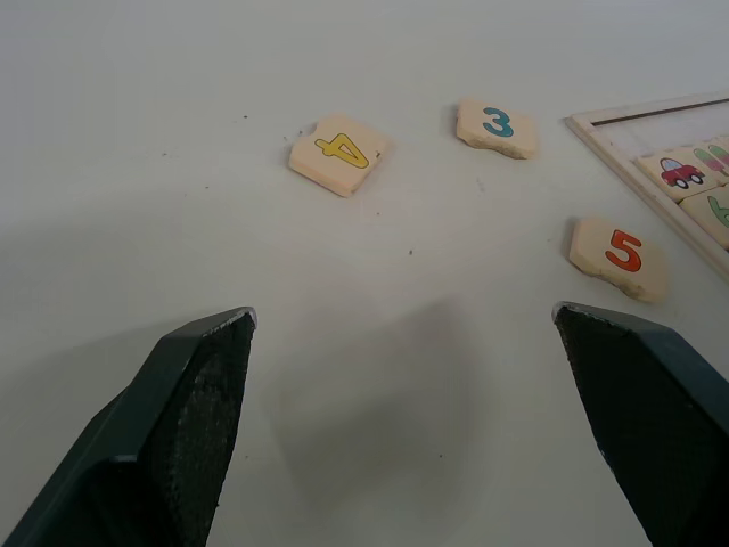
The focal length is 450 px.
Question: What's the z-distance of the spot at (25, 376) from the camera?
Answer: roughly 102 millimetres

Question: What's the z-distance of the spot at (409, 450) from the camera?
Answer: roughly 113 millimetres

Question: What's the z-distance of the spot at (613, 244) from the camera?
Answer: roughly 170 millimetres

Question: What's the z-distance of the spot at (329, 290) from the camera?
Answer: roughly 134 millimetres

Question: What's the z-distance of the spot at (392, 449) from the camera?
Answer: roughly 112 millimetres

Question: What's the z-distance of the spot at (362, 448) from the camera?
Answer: roughly 110 millimetres

